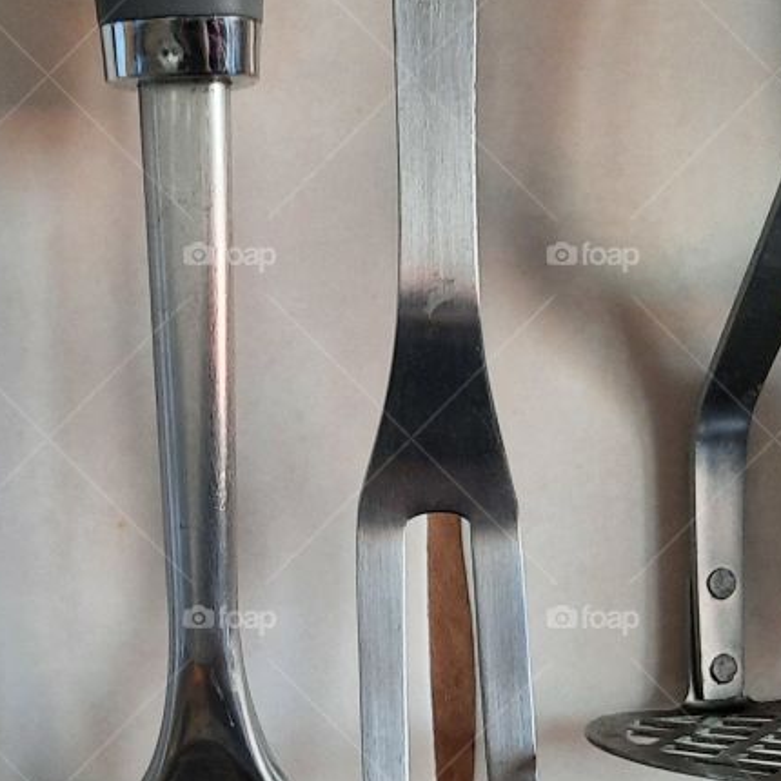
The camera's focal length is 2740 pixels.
distance between the fork tine located at (385, 780) and the chrome ferrule located at (180, 49) (inches) ... 4.4
the chrome ferrule maximum length (inches) ... 0.9
